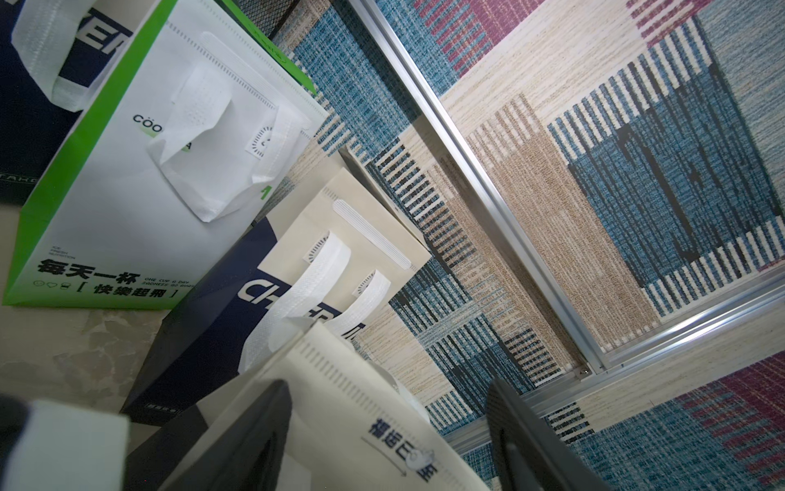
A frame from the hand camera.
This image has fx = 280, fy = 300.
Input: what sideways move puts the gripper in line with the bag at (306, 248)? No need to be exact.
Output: Something like 6 cm to the left.
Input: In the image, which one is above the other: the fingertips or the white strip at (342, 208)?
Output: The white strip at (342, 208) appears above the fingertips in the image.
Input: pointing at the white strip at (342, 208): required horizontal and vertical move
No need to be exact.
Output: 4 cm to the left and 2 cm up to line up with the white strip at (342, 208).
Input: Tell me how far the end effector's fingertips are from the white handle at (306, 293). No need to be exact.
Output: Distance is 11 cm.
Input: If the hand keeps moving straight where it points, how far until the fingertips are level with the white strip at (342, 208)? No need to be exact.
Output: Estimated 13 cm.
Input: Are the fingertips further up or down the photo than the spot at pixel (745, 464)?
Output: The fingertips are further up in the photo.
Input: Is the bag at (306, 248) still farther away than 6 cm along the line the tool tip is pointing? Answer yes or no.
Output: yes
